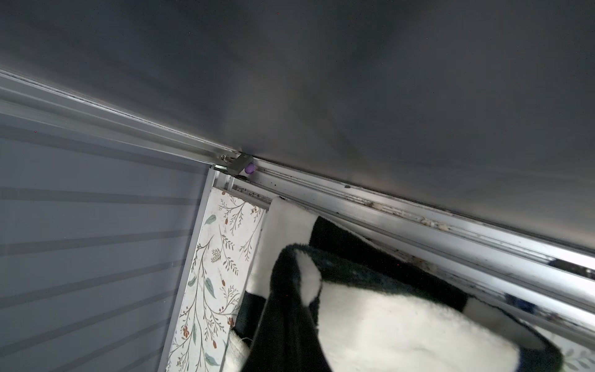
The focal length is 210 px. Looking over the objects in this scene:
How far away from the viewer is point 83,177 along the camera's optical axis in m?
0.221

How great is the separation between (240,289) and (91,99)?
0.905ft

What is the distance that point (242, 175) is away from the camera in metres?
0.365

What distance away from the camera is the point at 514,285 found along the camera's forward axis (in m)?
0.179

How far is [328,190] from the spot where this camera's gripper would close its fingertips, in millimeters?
209

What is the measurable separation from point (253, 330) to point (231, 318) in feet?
0.185

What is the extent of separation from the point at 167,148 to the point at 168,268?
18.5cm

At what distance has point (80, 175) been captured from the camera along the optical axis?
0.219 m

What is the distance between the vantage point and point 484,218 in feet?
0.649

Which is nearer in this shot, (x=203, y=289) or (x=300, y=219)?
(x=300, y=219)

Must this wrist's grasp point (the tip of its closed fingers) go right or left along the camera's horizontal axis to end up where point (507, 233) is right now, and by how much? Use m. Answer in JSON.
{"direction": "right", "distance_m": 0.198}

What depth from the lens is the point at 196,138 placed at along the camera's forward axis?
0.972 ft

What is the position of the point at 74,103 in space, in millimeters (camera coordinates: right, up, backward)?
(-205, 71, -197)

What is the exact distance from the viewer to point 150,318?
1.095 ft

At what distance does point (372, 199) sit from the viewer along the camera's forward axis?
0.256 m

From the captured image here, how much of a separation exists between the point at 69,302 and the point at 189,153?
0.694ft

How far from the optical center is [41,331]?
23.1cm

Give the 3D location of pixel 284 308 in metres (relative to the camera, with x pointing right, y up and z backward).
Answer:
(-0.002, -0.042, -0.075)

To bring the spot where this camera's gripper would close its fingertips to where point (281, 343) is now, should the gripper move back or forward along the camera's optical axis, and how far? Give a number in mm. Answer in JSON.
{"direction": "back", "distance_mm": 32}

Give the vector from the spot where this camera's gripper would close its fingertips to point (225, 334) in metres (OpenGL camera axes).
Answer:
(-0.099, -0.166, -0.225)

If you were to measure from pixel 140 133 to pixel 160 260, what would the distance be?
18.3 cm

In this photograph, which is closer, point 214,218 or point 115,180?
point 115,180

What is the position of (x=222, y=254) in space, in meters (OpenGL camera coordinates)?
(-0.109, -0.108, -0.337)

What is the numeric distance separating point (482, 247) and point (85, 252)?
42.5cm

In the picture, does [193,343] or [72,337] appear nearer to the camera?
[72,337]
